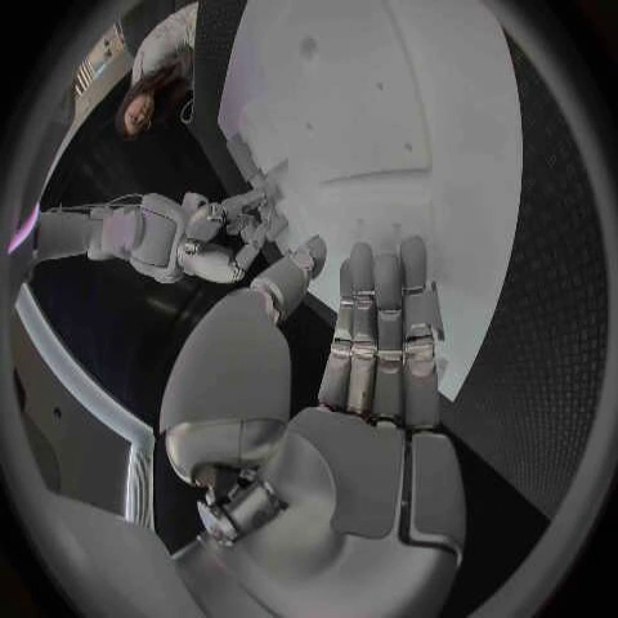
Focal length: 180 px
Please report the distance between the lens and the spot at (380, 137). Measure in centimeters. Answer: 7.9 cm.
Please report the distance between the lens and the spot at (337, 218). Measure in centimeters. Answer: 16.6 cm.
Please report the distance between the lens and the spot at (330, 174). Measure in centimeters. Answer: 13.1 cm.
Please report the distance between the lens and the spot at (353, 234). Measure in centimeters. Answer: 16.3 cm.
Please report the distance between the lens and the spot at (420, 214). Measure in centimeters. Answer: 9.4 cm.
